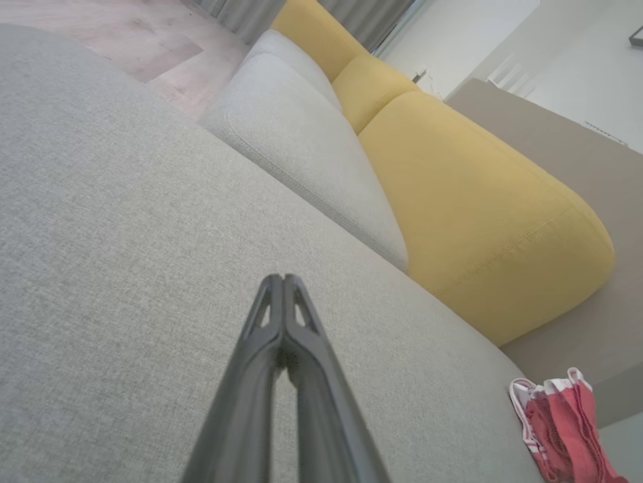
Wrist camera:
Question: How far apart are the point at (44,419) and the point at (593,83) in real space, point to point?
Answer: It's about 207.4 cm.

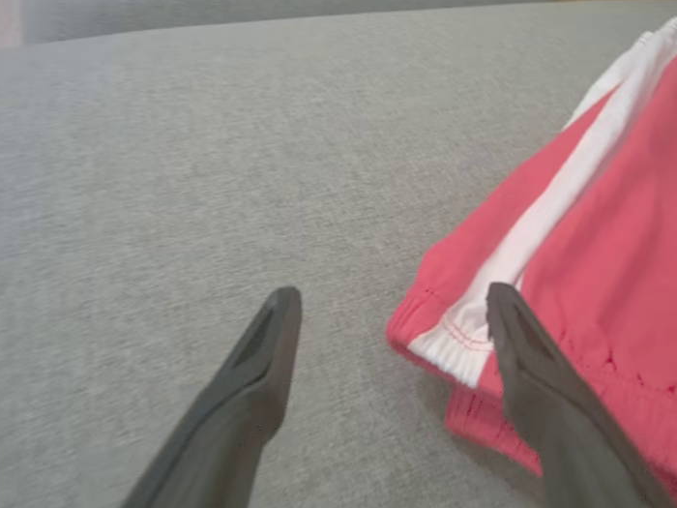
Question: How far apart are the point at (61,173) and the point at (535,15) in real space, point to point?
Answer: It's about 32.5 cm.

